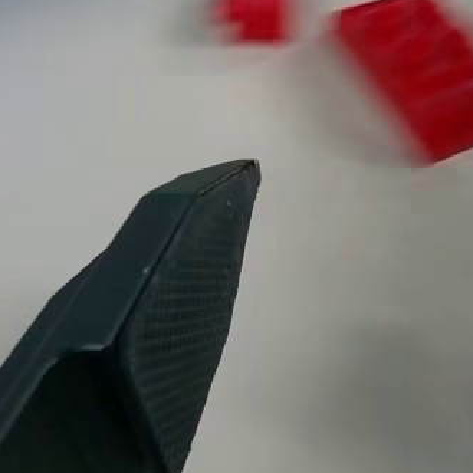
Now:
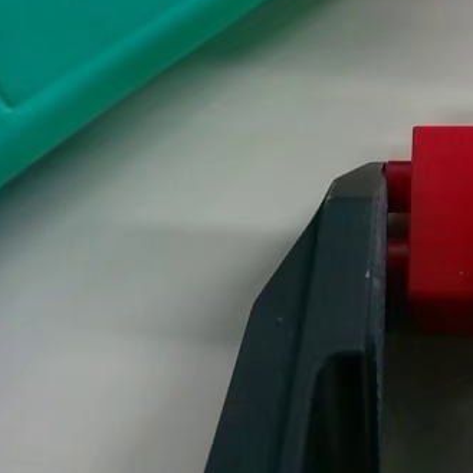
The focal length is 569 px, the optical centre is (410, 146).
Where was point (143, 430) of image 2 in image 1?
[158, 16]
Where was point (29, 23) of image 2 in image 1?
out of view
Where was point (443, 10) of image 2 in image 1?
out of view
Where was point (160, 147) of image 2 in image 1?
out of view
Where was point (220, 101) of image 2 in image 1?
out of view
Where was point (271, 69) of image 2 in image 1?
out of view
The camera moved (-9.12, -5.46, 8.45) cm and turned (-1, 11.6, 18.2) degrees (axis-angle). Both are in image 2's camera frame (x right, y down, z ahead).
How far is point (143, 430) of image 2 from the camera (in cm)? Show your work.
Match in image 1: (158, 16)
Lens distortion: too large to triangulate
Estimated depth ≈ 8.3 cm
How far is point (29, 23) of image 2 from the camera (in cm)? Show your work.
Match in image 1: out of view, so can't triangulate
Estimated depth ≈ 8.5 cm
